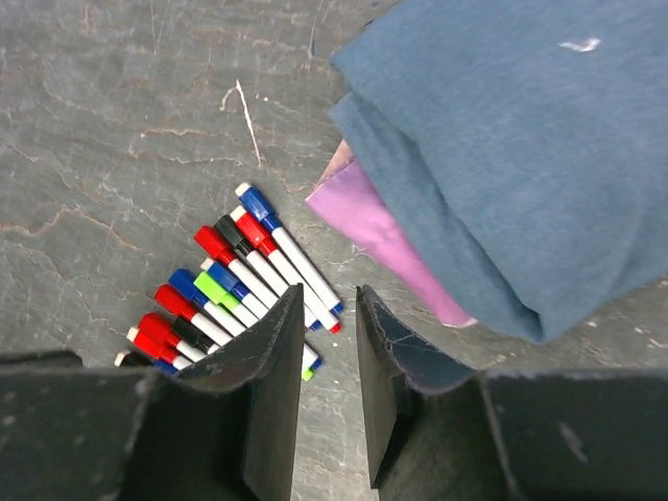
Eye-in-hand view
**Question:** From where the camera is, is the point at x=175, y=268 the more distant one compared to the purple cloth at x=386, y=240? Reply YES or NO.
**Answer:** YES

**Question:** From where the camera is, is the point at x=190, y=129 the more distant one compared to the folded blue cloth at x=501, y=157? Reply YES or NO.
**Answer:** YES

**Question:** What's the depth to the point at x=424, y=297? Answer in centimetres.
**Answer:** 24.8

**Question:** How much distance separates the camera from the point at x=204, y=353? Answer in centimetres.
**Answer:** 29.7

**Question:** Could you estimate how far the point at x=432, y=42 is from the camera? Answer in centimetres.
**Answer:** 23.8

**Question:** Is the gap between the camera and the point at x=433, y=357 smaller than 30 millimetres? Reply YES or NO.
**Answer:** NO

